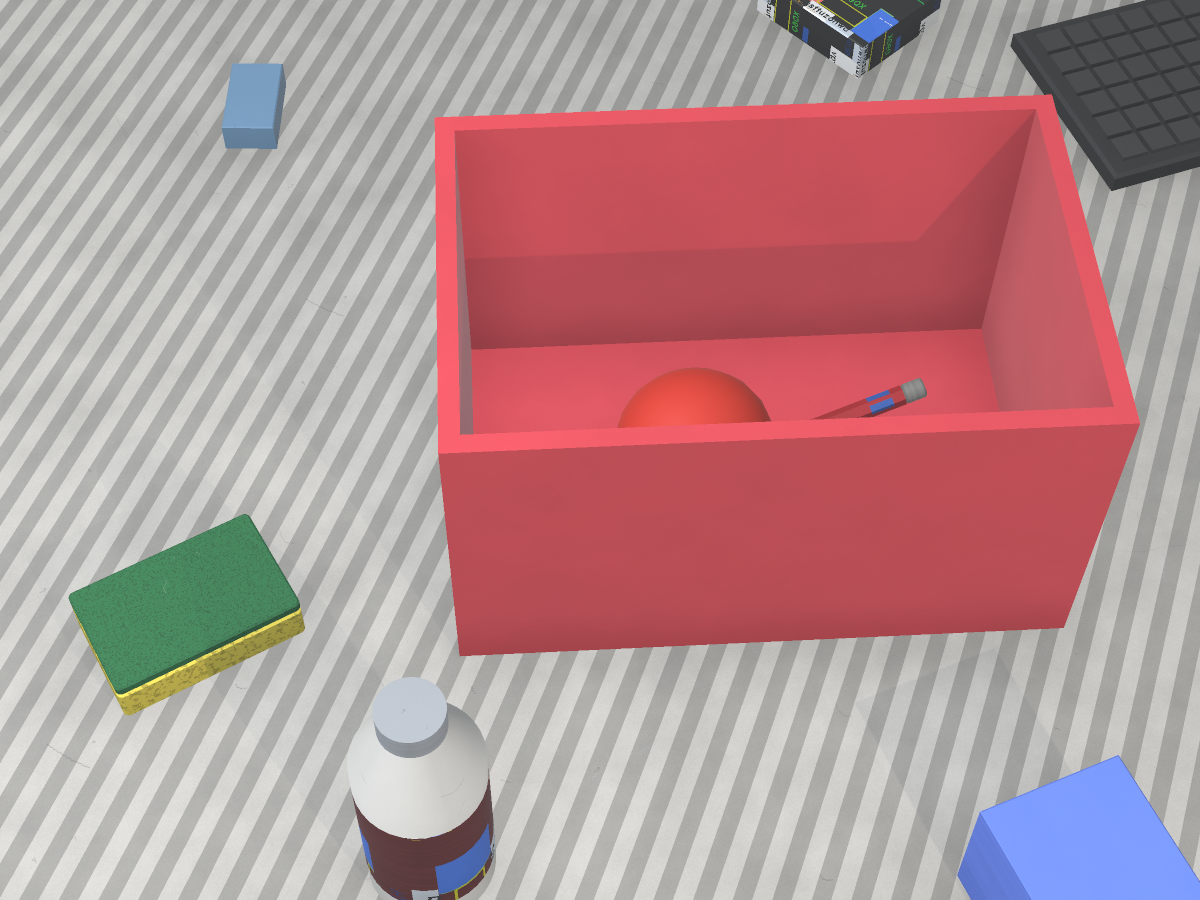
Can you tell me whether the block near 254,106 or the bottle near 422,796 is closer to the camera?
bottle

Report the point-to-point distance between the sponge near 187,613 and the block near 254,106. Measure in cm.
35.5

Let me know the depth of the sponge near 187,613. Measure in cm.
96.0

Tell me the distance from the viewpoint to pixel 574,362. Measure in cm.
108.3

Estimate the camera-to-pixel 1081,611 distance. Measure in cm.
99.5

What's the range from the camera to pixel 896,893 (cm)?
90.7

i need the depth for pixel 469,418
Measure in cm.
99.6

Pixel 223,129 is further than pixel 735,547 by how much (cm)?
25.4

